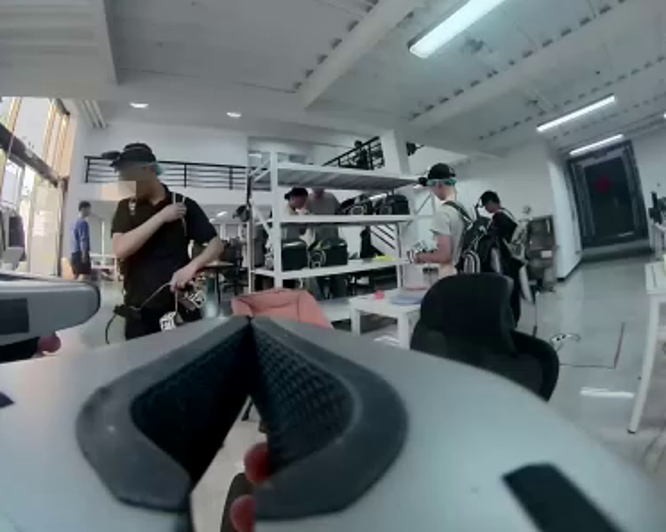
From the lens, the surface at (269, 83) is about 232.3cm away.
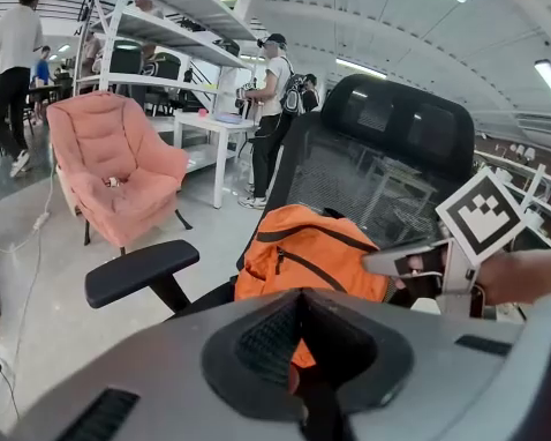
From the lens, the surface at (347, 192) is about 41.2cm away.
